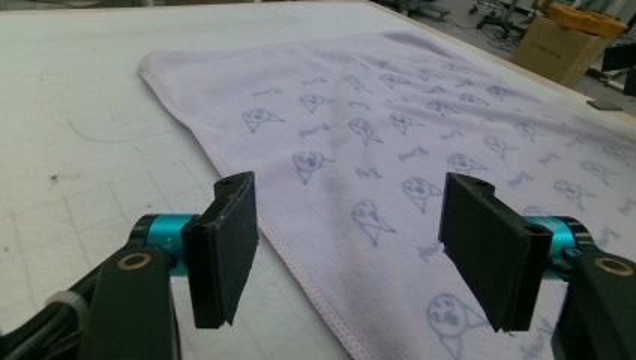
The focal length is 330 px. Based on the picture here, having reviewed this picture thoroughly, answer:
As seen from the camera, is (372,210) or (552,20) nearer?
(372,210)

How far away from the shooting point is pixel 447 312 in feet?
0.487

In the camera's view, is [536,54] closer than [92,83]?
No

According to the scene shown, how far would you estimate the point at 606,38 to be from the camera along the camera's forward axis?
6.921ft

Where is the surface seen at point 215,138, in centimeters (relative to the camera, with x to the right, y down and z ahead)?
(-6.7, -2.7, 21.3)

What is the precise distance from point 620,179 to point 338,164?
24.1 cm

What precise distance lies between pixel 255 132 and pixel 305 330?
0.138 m

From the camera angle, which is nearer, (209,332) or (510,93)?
(209,332)

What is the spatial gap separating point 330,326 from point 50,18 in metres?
0.374

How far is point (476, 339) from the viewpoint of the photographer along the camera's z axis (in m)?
0.140

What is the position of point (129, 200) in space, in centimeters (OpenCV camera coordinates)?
(-9.6, 1.0, 16.4)

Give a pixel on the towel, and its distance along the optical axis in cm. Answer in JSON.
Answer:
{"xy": [390, 126], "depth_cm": 26.3}

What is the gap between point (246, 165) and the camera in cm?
19.9

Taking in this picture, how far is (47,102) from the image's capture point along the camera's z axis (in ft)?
0.692

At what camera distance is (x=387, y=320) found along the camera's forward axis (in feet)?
0.461

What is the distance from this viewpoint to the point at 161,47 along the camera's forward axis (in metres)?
0.300

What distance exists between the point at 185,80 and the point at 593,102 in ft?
1.692

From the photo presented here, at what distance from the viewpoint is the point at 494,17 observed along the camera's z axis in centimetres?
320.8
